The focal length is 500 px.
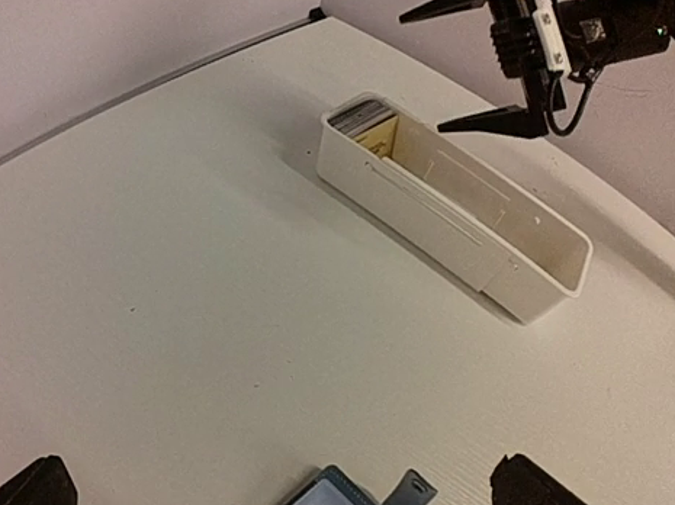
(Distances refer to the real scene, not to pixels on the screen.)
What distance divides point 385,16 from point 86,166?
0.551 meters

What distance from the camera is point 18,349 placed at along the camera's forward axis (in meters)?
0.271

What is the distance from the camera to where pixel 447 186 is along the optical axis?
490 mm

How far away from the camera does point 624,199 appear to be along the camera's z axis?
0.659 metres

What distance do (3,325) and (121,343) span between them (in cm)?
8.5

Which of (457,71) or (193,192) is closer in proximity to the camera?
(193,192)

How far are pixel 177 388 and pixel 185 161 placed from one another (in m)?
0.219

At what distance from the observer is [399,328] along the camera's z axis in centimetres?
38.1

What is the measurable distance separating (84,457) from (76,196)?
0.217 metres

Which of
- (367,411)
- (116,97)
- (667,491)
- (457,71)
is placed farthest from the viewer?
(457,71)

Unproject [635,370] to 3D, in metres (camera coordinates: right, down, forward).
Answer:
(0.305, 0.120, 0.435)

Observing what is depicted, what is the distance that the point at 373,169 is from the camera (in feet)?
1.391

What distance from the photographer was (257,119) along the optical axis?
1.653 ft

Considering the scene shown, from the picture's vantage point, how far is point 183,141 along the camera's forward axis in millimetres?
446

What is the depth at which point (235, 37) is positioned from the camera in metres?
0.627

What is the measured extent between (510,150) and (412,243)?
279mm

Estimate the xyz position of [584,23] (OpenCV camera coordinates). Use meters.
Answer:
(0.186, -0.165, 0.309)

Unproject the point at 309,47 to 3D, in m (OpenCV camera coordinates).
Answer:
(-0.034, -0.288, 0.654)

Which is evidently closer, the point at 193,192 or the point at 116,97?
the point at 193,192

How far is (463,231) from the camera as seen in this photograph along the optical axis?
400mm

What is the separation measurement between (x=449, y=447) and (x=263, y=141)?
330 mm

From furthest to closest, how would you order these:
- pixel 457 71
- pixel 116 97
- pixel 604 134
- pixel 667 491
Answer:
pixel 457 71 > pixel 604 134 > pixel 116 97 > pixel 667 491
